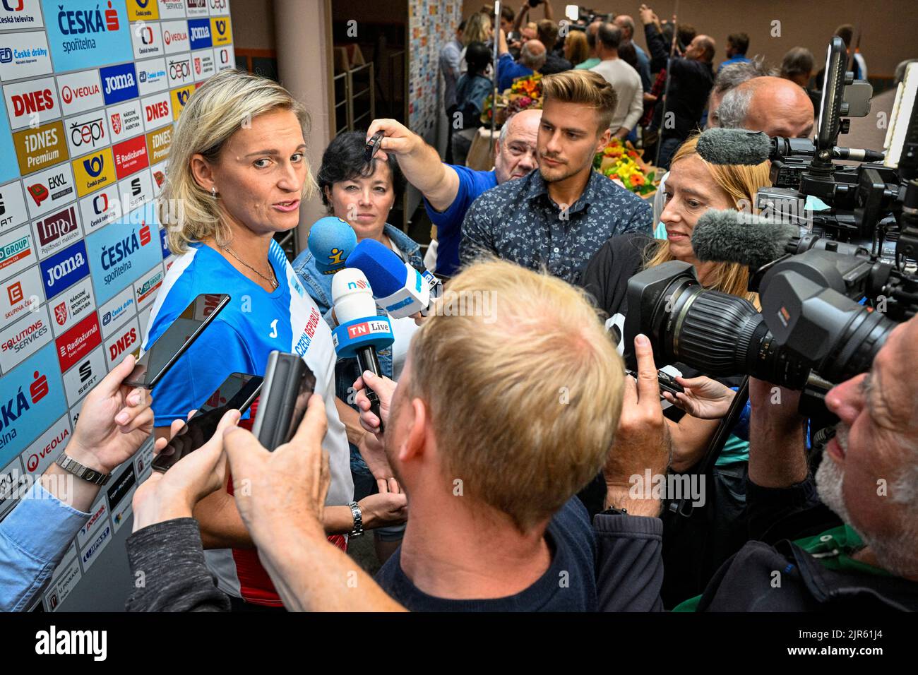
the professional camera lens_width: 9.1 centimeters
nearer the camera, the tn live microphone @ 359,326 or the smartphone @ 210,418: The smartphone
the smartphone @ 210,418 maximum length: 15.7 centimeters
